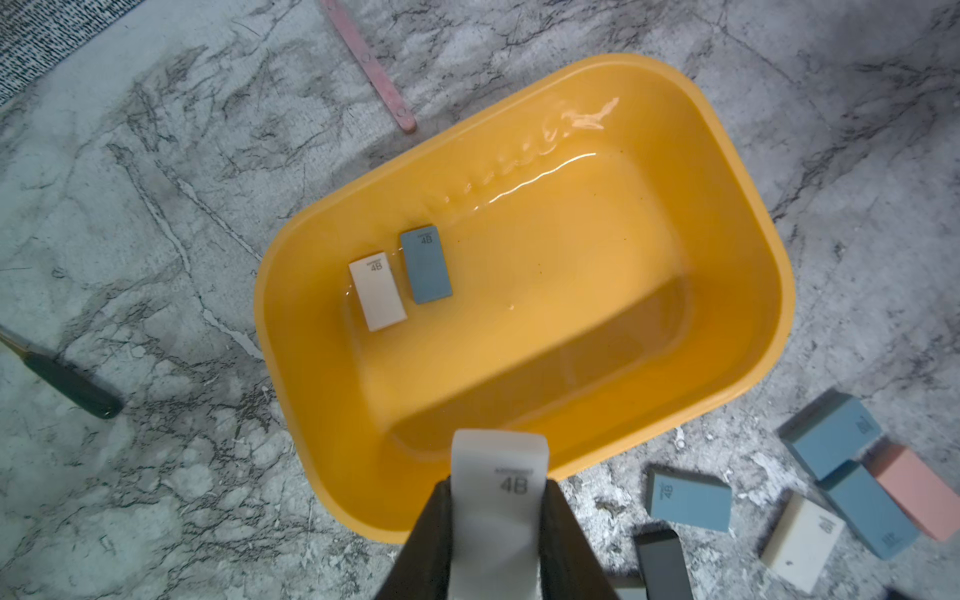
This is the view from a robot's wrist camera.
Q1. Which is bigger in real life, the blue eraser @ (426, 264) or the yellow storage box?
A1. That's the yellow storage box.

Q2. Guess how far the yellow storage box is from the lens.
A2. I'd say 15.3 cm.

Q3. How wide must the gripper open to fit around the yellow storage box?
A3. I'd estimate 16.3 cm.

Q4. how wide the blue eraser @ (426, 264) is?
A4. Roughly 2.5 cm.

Q5. Distance of the white eraser @ (499, 467) from the lens?
A5. It's about 7.8 cm away.

Q6. I want to know how far the blue eraser @ (426, 264) is from the camera.
A6. Approximately 21.4 cm.

